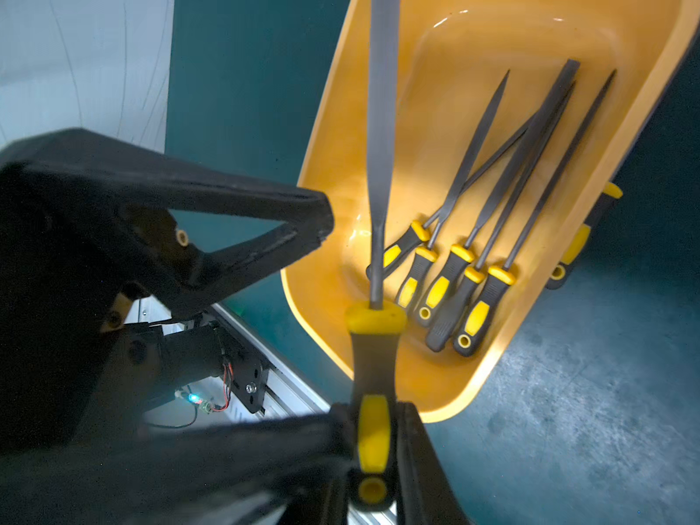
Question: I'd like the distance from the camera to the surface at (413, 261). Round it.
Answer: 9 in.

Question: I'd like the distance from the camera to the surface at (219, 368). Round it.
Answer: 15 in.

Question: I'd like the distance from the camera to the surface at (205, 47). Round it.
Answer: 16 in.

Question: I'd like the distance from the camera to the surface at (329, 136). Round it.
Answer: 8 in.

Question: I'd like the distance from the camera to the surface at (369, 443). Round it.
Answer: 3 in.

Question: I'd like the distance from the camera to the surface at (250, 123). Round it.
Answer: 14 in.

